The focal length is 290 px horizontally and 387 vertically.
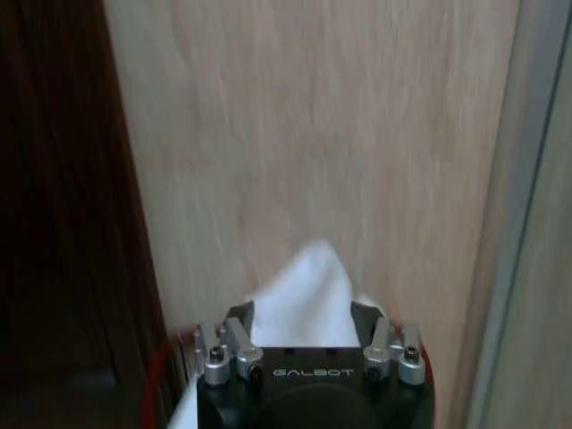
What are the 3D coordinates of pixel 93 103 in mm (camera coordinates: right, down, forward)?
(-253, -113, 368)

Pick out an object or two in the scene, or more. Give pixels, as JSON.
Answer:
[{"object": "towel", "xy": [309, 286]}]

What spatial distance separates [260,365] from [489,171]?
41.7 cm

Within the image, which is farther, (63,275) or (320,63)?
(63,275)

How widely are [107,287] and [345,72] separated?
0.558 m

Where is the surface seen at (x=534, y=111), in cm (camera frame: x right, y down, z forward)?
(29.4, -9.8, 34.4)

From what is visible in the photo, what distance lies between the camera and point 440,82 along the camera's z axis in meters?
0.376

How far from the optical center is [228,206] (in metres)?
0.427

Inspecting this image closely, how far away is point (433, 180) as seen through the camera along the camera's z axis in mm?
412

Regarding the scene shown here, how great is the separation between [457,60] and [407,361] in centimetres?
35.1

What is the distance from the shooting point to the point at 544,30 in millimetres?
322

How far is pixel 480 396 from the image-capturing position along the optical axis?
45.9 cm

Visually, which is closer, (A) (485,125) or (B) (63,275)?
(A) (485,125)

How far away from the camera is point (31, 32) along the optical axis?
1.488ft

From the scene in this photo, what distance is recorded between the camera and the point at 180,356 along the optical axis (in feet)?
1.596

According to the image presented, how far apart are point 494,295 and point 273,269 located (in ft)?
1.061

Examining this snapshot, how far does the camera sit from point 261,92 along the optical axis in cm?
38.2
